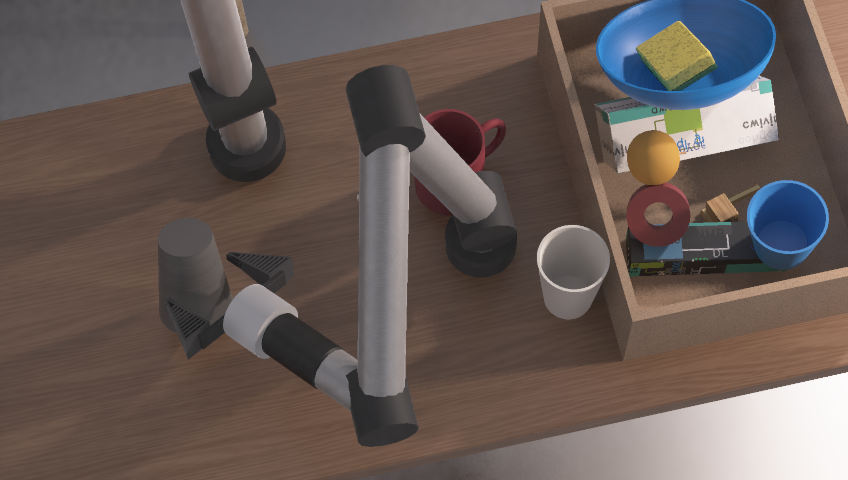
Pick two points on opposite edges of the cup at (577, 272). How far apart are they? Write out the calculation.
Real size ≈ 7.6 cm
Edge pixels: (539, 272), (606, 272)
Apparent size = 606 − 539 = 67 px
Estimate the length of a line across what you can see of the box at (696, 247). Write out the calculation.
Real size ≈ 14.1 cm
Edge pixels: (626, 250), (753, 246)
Apparent size = √((753 − 626)² + (250 − 246)²) = 127 px
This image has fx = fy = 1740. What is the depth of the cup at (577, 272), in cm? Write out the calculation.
Depth = focal length × real size ÷ apparent size = 1740 × 7.6 ÷ 67 = 197.4 cm
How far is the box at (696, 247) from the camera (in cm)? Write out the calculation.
Depth = focal length × real size ÷ apparent size = 1740 × 14.1 ÷ 127 = 193.2 cm
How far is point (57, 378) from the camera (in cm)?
193.2
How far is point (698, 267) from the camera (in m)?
1.944
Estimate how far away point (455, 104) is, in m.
2.061
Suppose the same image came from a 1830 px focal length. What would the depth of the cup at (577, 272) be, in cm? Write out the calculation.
Depth = focal length × real size ÷ apparent size = 1830 × 7.6 ÷ 67 = 207.6 cm
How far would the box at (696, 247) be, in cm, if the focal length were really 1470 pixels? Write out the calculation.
Depth = focal length × real size ÷ apparent size = 1470 × 14.1 ÷ 127 = 163.2 cm
